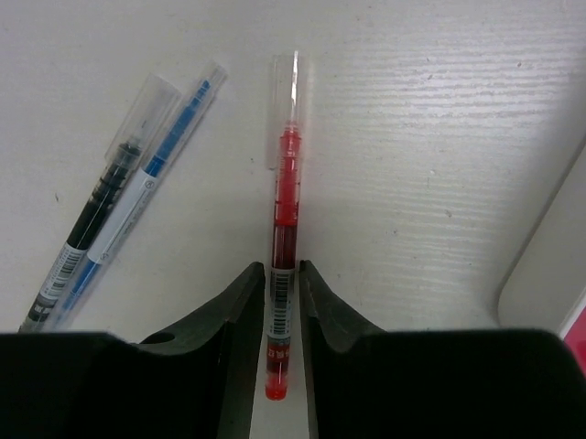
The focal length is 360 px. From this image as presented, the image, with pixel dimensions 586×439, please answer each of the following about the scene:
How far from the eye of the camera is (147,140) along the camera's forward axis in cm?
15.3

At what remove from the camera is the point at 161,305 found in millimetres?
162

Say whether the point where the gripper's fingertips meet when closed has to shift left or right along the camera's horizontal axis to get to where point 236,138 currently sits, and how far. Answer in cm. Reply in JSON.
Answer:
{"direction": "left", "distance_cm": 1.9}

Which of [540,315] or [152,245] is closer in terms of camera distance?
[540,315]

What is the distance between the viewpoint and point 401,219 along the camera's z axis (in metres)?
0.142

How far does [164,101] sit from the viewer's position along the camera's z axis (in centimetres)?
15.2

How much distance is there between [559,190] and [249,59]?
126 millimetres

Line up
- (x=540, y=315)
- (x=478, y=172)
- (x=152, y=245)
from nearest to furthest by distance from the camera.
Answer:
(x=540, y=315), (x=478, y=172), (x=152, y=245)

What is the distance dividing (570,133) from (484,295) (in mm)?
67

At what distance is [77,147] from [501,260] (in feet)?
0.607

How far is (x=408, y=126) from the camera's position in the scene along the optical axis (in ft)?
0.450

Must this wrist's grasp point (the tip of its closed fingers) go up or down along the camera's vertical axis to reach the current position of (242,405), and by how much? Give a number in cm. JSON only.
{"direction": "down", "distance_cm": 2.2}

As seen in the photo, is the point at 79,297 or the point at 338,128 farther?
the point at 79,297

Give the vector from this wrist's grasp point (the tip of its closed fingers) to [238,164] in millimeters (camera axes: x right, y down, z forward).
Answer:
(-18, -43, 0)

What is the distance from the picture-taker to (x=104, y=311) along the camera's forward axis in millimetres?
168

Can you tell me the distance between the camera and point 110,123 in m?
0.157

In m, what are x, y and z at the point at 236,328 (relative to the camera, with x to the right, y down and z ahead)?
(-0.013, 0.024, 0.082)

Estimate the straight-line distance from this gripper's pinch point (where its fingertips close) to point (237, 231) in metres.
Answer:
0.024

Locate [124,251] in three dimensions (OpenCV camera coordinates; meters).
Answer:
(-0.077, 0.014, 0.163)

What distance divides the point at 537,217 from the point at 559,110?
3.9cm

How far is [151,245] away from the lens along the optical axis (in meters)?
0.160

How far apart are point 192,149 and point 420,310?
11.5 cm

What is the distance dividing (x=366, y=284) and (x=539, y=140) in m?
0.083

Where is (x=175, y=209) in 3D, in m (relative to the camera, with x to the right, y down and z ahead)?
(-0.052, -0.005, 0.157)

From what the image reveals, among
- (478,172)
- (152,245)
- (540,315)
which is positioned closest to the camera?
(540,315)

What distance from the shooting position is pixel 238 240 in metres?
0.153

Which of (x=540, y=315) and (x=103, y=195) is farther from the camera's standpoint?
(x=103, y=195)
